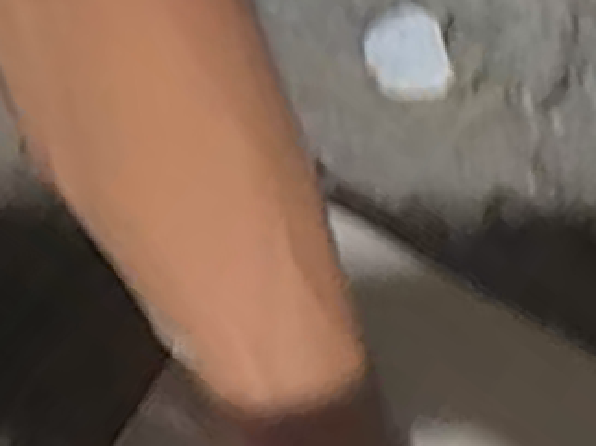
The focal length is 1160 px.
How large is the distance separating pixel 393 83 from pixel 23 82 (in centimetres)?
25.9

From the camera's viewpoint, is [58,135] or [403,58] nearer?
[58,135]

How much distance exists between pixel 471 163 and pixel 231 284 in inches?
8.90

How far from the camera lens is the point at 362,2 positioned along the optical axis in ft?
1.953

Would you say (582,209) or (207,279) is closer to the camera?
(207,279)

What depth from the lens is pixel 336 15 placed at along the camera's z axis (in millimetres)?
594

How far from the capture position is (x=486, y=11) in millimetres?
591

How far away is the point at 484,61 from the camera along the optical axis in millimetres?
577

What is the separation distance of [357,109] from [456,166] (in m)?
0.056

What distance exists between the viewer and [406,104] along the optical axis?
1.874ft

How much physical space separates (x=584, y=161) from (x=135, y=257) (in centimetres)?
26.9

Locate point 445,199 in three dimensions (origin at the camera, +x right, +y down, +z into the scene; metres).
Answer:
(0.070, -0.011, 0.550)

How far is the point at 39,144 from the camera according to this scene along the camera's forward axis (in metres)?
0.365

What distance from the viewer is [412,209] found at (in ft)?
1.795

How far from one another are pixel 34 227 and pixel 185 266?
23.8 centimetres

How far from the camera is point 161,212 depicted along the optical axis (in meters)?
0.360

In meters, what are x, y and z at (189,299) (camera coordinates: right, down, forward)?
(-0.034, 0.024, 0.369)

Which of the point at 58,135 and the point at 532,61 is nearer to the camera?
the point at 58,135

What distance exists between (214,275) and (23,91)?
0.264ft

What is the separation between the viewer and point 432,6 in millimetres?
589

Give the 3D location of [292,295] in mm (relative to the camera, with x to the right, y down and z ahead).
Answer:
(-2, 23, 365)
